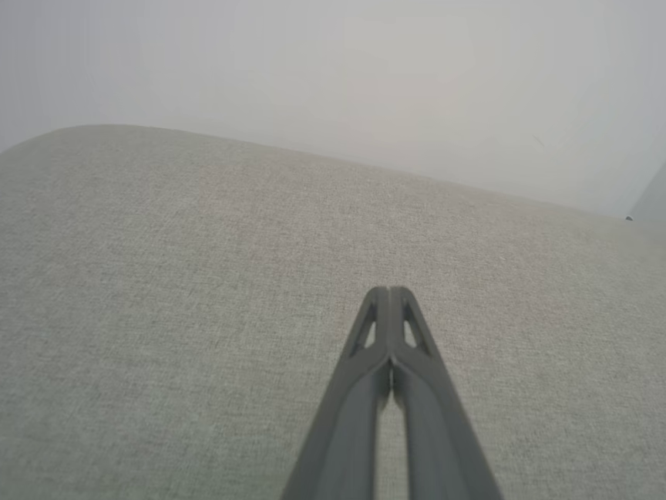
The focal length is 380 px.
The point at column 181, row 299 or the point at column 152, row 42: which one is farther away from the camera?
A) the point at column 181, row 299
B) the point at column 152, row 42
B
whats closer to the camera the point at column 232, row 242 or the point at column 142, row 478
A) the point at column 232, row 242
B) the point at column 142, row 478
B
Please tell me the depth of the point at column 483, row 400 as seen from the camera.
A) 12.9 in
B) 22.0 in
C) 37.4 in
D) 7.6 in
D
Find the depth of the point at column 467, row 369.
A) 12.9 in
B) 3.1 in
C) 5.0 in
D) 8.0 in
D
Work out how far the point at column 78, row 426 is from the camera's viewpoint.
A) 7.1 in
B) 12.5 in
A
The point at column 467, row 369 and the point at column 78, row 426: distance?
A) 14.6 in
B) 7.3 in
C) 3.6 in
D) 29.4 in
B
